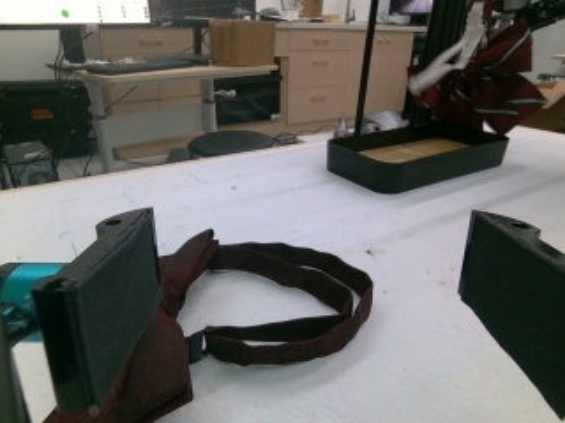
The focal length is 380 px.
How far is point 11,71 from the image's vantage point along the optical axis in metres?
2.406

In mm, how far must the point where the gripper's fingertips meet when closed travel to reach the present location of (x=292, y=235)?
168

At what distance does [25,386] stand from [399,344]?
16.6 centimetres

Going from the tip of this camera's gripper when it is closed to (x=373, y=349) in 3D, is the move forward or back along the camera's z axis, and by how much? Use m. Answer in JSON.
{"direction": "forward", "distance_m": 0.066}

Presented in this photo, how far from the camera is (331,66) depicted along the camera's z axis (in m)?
2.818

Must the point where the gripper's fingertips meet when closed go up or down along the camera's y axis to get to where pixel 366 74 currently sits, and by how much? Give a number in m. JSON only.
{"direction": "up", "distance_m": 0.152}

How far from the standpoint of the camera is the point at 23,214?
0.306m

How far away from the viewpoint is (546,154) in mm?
485

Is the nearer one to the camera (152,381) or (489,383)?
(152,381)

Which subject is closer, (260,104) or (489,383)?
(489,383)

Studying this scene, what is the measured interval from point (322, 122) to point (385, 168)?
8.889 ft

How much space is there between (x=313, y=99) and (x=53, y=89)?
5.548 ft

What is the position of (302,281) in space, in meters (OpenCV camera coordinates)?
(0.011, 0.040, 0.218)

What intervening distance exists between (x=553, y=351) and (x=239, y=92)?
2639mm

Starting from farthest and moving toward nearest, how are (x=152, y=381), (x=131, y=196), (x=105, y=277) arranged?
(x=131, y=196) > (x=152, y=381) > (x=105, y=277)

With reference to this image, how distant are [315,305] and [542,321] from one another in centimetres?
14.9

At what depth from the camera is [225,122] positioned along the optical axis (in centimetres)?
257.7

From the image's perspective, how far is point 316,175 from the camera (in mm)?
400

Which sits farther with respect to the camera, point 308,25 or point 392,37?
point 392,37

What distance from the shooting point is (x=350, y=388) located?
0.525ft

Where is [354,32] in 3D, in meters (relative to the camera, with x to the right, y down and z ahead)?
(0.521, -1.311, 2.808)

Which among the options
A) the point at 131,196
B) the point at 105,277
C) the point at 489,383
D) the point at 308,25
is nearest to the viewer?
the point at 105,277

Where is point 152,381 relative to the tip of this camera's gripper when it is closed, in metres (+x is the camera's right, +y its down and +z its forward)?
(-0.050, 0.049, 0.013)

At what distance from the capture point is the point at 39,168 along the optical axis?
4.662 feet

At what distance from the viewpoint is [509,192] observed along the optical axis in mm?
365

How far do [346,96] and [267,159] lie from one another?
2735 millimetres

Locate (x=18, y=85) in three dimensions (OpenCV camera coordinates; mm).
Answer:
(-1459, -698, 2063)
